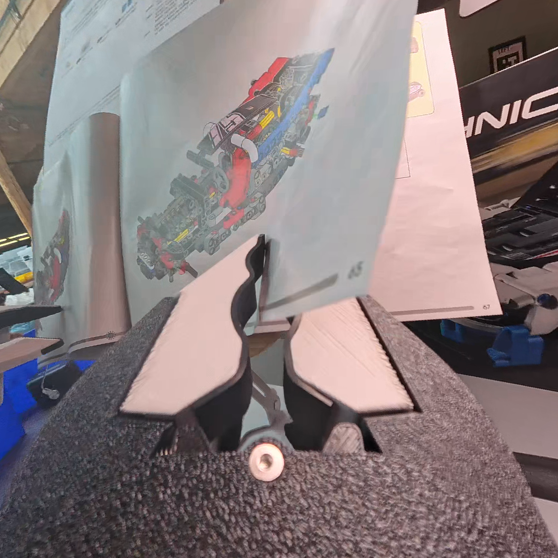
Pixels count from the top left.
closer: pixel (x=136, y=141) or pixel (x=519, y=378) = pixel (x=136, y=141)
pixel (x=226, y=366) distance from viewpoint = 7.3 cm
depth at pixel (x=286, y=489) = 5.0 cm
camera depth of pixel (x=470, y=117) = 21.2 cm
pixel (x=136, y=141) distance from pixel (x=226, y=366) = 21.9 cm
